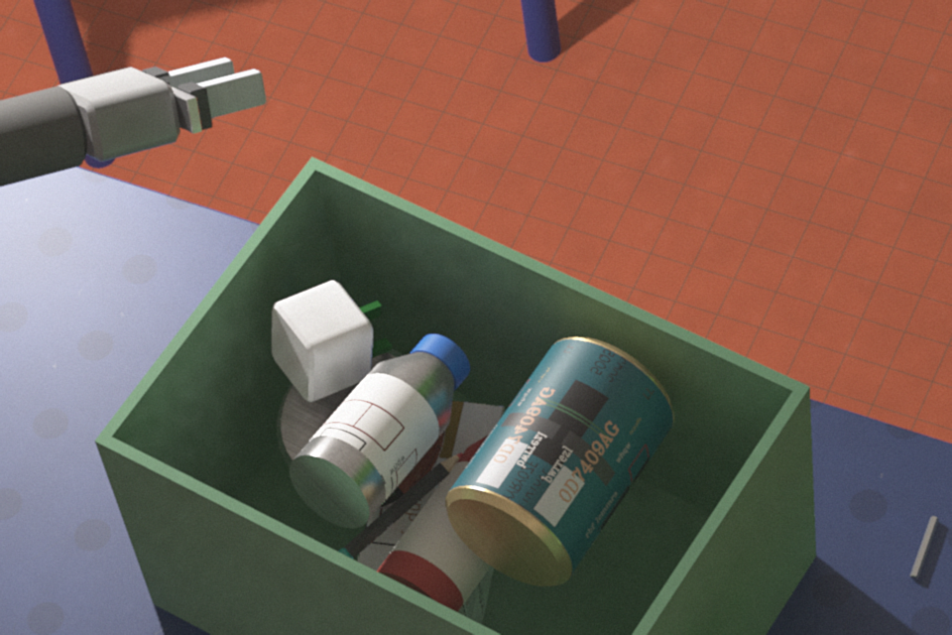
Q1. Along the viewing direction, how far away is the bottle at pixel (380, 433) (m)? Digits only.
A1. 1.80

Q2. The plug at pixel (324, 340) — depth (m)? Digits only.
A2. 1.84

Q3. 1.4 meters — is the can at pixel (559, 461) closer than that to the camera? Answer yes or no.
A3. No

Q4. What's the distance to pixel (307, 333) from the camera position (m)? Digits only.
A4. 1.84

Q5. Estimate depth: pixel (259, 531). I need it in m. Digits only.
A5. 1.78

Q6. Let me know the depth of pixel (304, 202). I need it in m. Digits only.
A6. 1.90

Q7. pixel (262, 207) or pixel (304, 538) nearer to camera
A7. pixel (304, 538)

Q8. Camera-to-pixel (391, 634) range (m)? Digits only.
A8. 1.79

